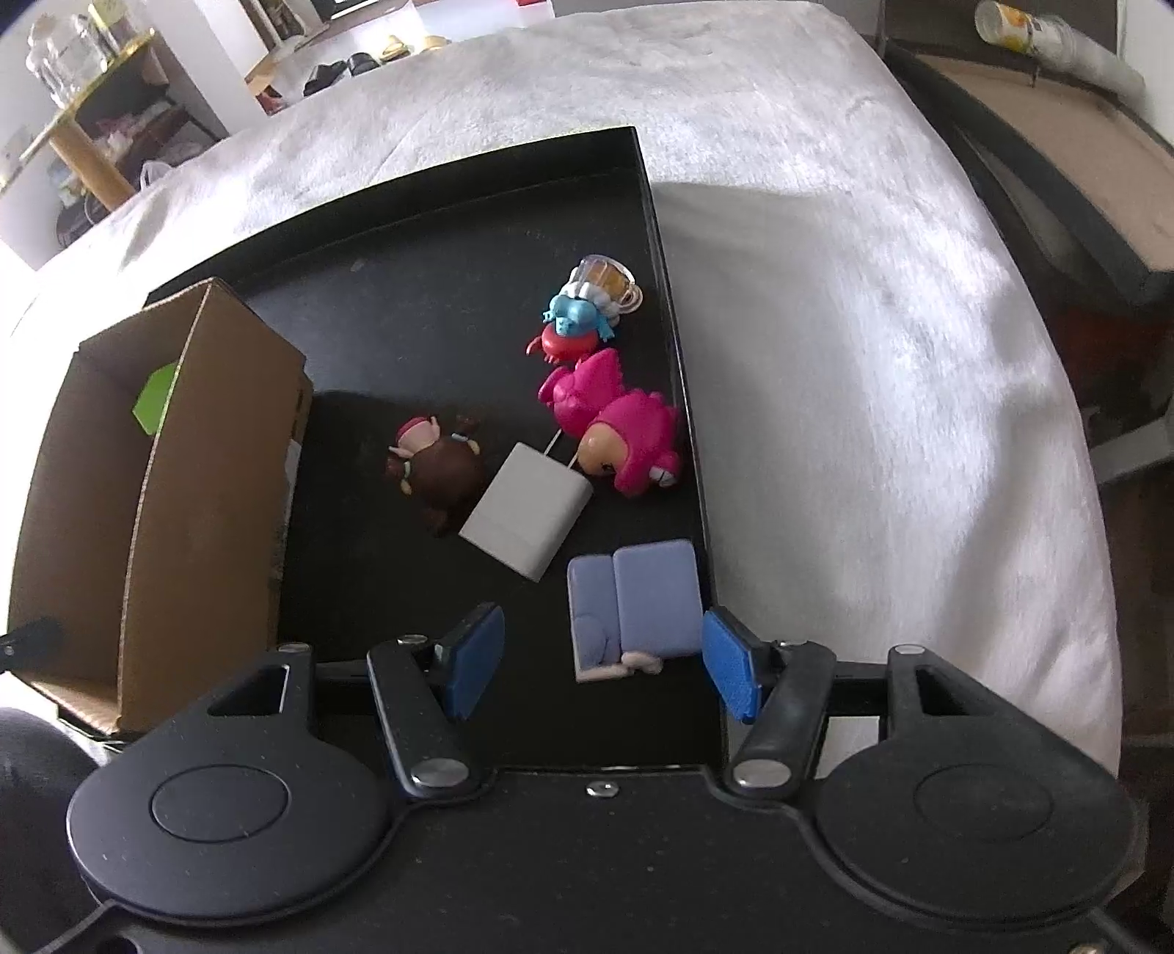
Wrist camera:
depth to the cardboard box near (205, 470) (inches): 7
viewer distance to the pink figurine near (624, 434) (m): 0.21
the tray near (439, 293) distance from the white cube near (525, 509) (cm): 15
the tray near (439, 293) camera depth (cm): 29
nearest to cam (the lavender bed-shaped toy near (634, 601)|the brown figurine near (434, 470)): lavender bed-shaped toy
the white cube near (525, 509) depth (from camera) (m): 0.22
